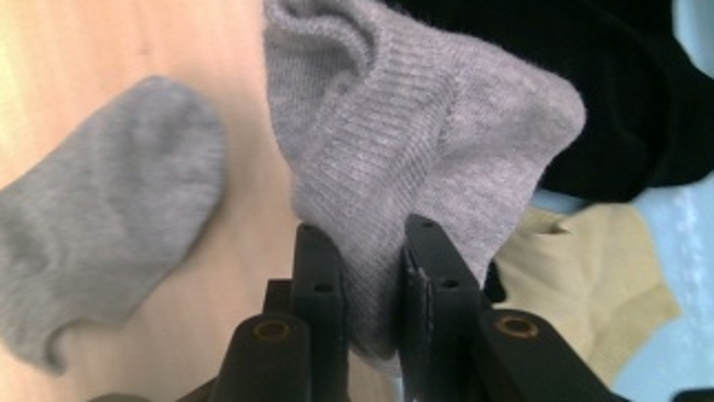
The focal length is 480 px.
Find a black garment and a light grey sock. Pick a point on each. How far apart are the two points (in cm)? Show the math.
Black garment: pixel (575, 14), depth ≈ 20.9 cm
Light grey sock: pixel (82, 233), depth ≈ 21.2 cm
Gap across the image ≈ 23.7 cm
Depth gap = 21.2 − 20.9 = 0.3 cm
Total distance = √(gap across the image² + depth gap²) = √(23.7² + 0.3²) = 23.7 cm
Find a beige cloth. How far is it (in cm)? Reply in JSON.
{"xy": [582, 274], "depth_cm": 22.9}
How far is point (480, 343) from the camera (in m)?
0.071
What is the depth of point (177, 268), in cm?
22.7
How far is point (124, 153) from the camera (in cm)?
21.0
